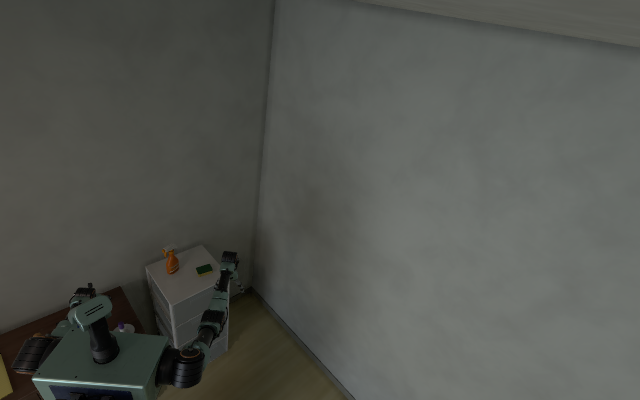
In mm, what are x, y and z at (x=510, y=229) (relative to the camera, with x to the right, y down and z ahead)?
(764, 118, 1193)

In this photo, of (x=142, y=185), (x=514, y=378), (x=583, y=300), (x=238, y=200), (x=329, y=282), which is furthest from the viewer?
(x=238, y=200)

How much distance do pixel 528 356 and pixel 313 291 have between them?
4.481 ft

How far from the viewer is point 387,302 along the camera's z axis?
1.76 meters

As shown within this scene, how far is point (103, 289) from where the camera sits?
1839mm

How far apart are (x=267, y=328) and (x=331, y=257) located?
1.18 meters

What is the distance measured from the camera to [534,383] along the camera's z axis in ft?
4.25

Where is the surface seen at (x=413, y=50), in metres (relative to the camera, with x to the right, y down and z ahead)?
(0.397, -0.635, 1.264)

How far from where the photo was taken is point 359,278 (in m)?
1.88

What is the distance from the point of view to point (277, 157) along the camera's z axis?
212.0cm

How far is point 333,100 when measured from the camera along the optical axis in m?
1.63

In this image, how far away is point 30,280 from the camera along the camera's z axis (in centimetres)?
152.2

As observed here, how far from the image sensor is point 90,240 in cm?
163.9

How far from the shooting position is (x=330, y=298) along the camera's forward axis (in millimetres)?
2140

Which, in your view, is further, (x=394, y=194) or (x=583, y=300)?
(x=394, y=194)

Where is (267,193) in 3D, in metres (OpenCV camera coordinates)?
(-0.412, -0.051, 2.334)

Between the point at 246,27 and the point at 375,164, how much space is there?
1067 millimetres

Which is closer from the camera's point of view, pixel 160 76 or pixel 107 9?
pixel 107 9

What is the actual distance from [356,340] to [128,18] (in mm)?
2212

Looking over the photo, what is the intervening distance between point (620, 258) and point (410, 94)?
95.2 cm

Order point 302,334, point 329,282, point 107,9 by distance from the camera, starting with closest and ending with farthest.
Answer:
point 107,9 → point 329,282 → point 302,334

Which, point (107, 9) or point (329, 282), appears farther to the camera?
point (329, 282)

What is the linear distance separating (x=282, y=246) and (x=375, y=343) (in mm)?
981
